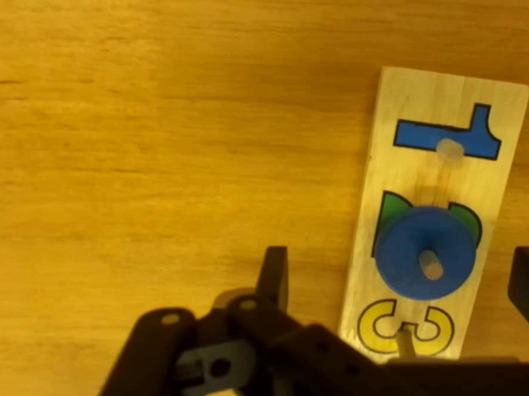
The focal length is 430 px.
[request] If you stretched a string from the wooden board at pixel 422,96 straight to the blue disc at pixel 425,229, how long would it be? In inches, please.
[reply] ~2.0 inches
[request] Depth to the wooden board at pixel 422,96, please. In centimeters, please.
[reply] ~16.4 centimeters
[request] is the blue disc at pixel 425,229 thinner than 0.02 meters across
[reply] no
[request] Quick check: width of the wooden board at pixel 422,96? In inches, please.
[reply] ~2.2 inches
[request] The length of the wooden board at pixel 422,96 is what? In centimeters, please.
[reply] ~10.8 centimeters
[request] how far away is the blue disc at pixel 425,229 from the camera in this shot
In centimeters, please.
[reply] ~17.0 centimeters
